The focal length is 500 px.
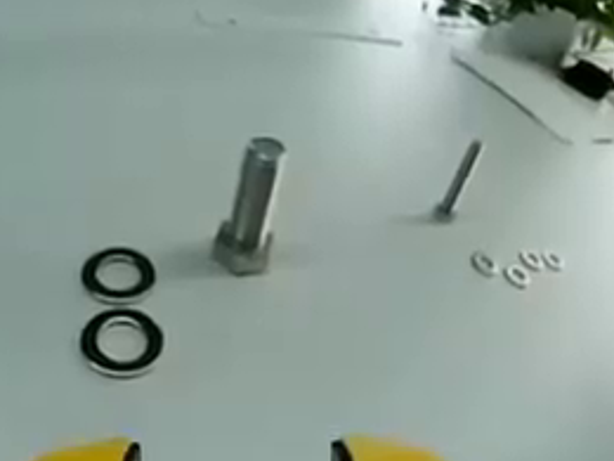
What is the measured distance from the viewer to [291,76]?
0.472 m

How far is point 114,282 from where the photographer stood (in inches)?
8.88

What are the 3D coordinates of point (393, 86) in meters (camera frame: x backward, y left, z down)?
(-0.530, -0.098, -0.156)

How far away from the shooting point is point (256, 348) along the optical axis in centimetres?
22.1

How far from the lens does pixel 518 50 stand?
2.981ft

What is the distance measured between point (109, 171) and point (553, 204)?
37.6 centimetres

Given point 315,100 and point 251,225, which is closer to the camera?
point 251,225

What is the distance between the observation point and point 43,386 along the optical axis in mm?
174

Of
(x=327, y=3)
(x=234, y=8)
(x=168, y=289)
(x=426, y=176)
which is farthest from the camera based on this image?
(x=327, y=3)

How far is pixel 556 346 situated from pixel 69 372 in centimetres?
26.9

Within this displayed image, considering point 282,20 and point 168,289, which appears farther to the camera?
point 282,20

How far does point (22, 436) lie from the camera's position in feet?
0.508

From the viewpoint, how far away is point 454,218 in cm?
35.3

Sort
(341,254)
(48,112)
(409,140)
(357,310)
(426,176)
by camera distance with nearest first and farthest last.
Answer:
1. (357,310)
2. (341,254)
3. (48,112)
4. (426,176)
5. (409,140)

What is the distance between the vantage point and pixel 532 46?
0.900 metres

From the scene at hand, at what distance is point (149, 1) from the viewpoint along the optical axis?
57.6 centimetres

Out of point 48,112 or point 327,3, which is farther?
point 327,3

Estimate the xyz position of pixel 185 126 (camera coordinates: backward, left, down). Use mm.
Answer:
(-350, 87, -76)

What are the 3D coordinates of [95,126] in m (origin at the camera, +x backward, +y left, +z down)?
(-0.322, 0.146, -0.073)

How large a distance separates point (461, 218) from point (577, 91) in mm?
683

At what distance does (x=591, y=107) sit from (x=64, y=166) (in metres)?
0.851

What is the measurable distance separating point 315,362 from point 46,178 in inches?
7.40

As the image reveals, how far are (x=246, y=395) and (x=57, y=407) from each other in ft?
0.256
